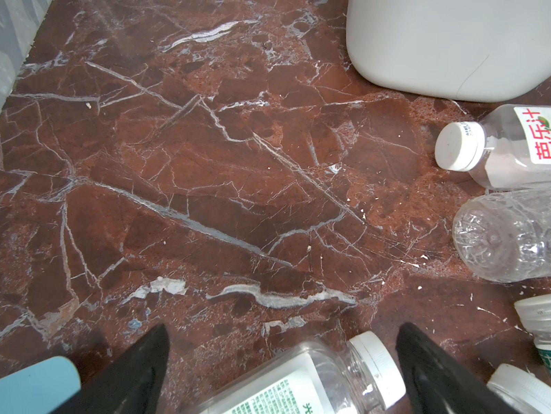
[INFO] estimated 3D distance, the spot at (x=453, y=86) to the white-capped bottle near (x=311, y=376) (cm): 26
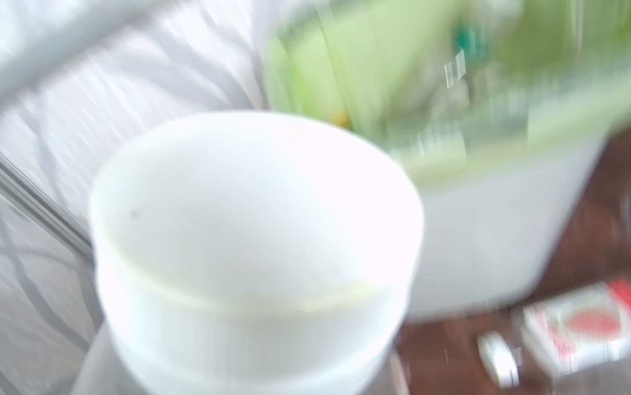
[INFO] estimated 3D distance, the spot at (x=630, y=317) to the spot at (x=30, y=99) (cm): 72
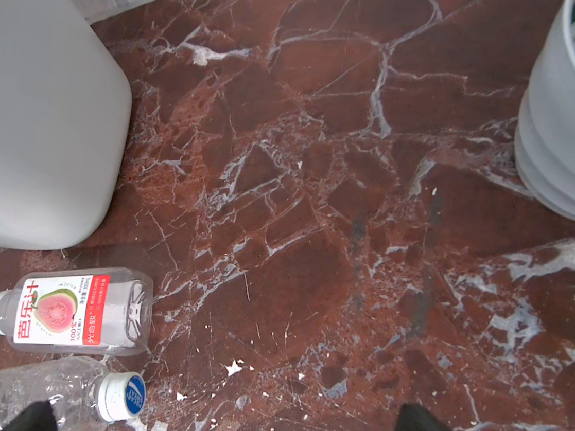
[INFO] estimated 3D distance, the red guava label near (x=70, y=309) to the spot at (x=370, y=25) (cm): 35
